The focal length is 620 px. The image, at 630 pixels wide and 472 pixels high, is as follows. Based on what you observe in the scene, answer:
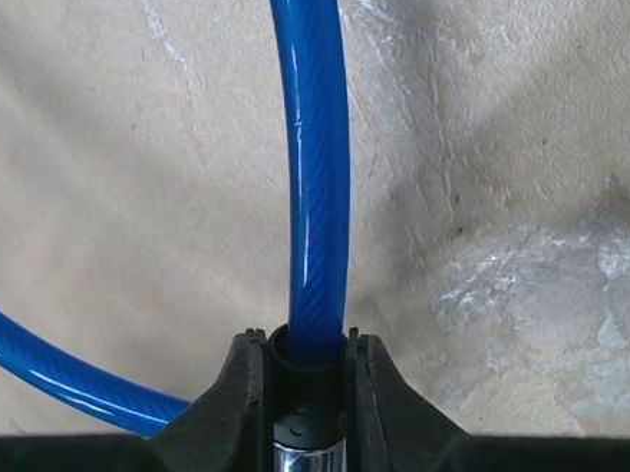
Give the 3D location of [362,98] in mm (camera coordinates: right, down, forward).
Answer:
(11, -32, 146)

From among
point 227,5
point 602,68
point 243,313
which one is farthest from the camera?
point 243,313

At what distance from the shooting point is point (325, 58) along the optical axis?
109mm

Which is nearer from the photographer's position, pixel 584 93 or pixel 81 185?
pixel 584 93

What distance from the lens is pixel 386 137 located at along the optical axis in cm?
14.8

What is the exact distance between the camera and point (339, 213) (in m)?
0.12

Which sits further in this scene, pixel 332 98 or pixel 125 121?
pixel 125 121

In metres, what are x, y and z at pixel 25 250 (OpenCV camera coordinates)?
(-0.124, 0.006, 0.268)

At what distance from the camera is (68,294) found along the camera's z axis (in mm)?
271

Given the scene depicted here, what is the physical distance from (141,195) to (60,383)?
0.07 m

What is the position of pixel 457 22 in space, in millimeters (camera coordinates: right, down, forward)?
(29, -44, 126)

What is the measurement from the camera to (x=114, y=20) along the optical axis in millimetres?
172

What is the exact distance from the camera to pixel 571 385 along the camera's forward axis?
16.1 centimetres

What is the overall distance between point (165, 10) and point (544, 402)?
0.476ft

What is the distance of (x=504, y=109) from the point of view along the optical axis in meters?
0.13

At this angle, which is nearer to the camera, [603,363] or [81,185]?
[603,363]

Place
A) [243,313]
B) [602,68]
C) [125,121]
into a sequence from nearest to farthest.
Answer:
[602,68], [125,121], [243,313]

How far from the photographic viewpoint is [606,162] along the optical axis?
4.95 inches

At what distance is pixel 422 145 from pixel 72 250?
6.39 inches

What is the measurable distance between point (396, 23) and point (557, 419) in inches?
4.48

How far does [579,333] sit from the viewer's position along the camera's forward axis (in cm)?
15.1

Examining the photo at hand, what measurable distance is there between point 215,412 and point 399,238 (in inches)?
3.01
